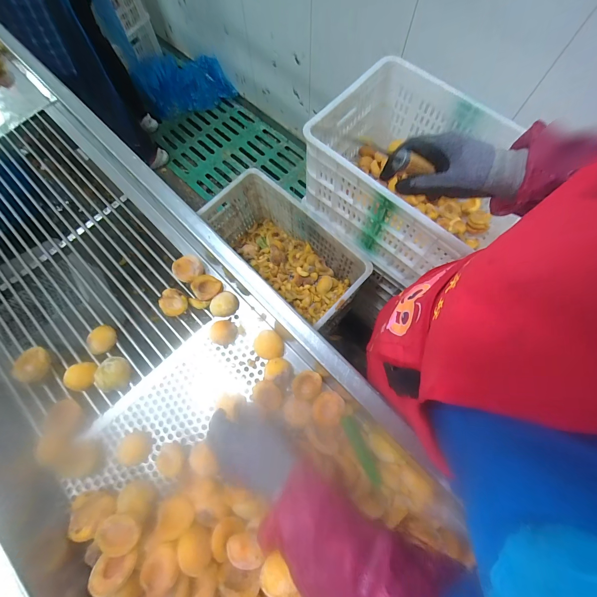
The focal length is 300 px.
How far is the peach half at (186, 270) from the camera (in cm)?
62.2
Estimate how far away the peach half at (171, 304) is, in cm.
60.3
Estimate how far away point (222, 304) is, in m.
0.579
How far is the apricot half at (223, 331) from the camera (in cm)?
57.9
